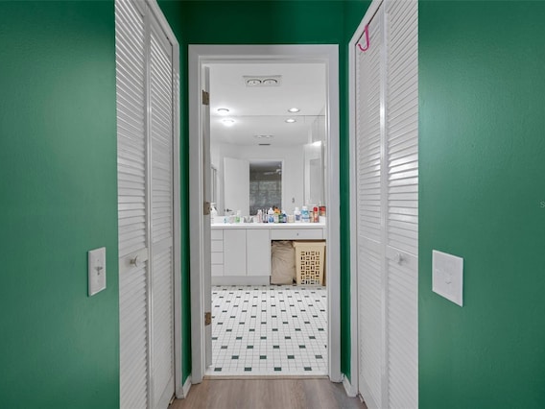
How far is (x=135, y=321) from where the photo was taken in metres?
1.27

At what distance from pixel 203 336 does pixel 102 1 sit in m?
1.82

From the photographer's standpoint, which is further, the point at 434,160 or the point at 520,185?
the point at 434,160

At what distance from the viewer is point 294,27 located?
195 centimetres

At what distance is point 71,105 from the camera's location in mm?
776

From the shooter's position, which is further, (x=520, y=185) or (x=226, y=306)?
(x=226, y=306)

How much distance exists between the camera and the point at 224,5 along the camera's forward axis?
6.37ft

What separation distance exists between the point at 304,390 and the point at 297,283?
7.82 feet

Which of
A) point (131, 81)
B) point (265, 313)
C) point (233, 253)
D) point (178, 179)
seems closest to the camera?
point (131, 81)

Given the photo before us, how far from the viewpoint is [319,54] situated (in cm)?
196

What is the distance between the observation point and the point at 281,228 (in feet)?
14.0

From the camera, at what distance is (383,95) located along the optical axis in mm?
1413

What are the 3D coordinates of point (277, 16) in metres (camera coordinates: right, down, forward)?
(0.03, -1.12, 1.95)

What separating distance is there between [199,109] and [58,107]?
4.17 feet

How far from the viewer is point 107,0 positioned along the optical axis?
976 mm

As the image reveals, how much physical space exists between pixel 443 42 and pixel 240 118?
11.6 ft

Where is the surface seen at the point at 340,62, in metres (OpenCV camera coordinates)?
(0.40, -0.85, 1.96)

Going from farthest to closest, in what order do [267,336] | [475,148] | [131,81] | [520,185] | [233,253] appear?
[233,253] > [267,336] > [131,81] > [475,148] > [520,185]

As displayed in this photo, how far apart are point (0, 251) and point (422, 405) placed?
4.00ft

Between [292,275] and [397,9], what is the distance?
141 inches

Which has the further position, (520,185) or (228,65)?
(228,65)

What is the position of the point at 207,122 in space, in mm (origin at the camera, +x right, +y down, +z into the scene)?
(-417, -526, 2088)

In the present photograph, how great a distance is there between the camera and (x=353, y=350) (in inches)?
73.8
